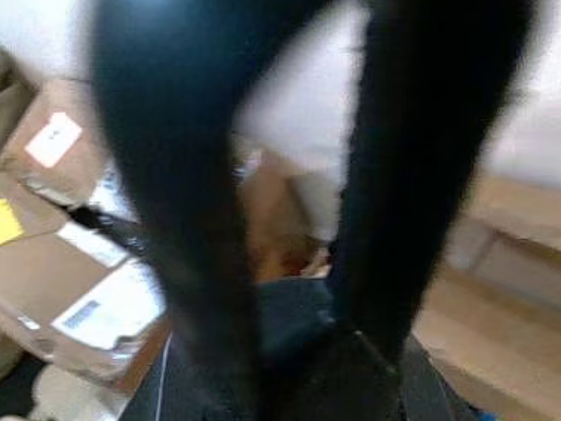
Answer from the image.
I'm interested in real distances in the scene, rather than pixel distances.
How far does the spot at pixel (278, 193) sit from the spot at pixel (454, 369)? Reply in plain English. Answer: Taking depth into account, the spot at pixel (454, 369) and the spot at pixel (278, 193) are 34.6 cm apart.
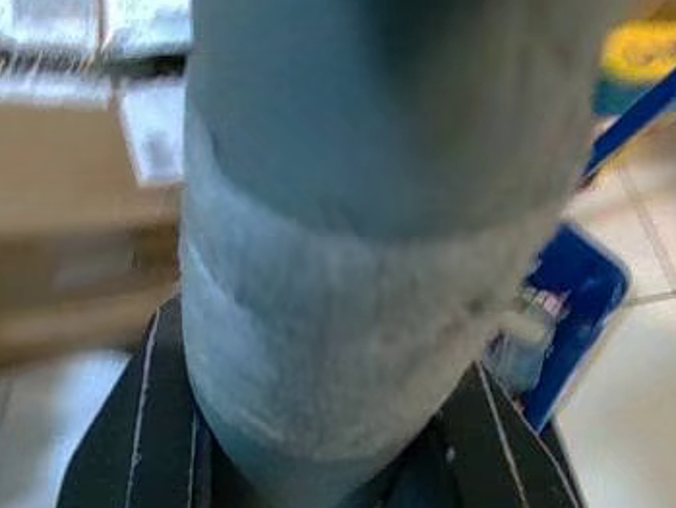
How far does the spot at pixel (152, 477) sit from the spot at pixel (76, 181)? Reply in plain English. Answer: Taking depth into account, the spot at pixel (76, 181) and the spot at pixel (152, 477) are 52.2 cm apart.
